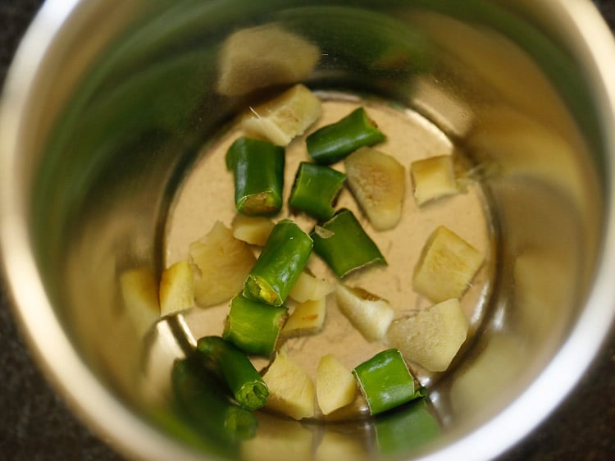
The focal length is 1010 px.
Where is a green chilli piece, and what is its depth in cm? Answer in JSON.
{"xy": [279, 264], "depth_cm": 19.2}
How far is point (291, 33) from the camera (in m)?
0.202
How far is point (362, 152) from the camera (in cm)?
21.0
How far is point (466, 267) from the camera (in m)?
0.207
